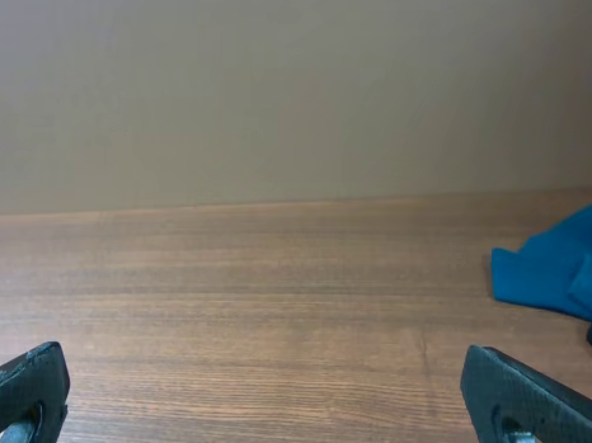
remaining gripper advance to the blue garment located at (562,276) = 10.3 inches.
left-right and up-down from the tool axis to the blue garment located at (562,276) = Right: 10.8 inches; down: 5.8 inches.
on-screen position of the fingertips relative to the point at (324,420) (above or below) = Above.
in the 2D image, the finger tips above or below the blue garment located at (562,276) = Below.
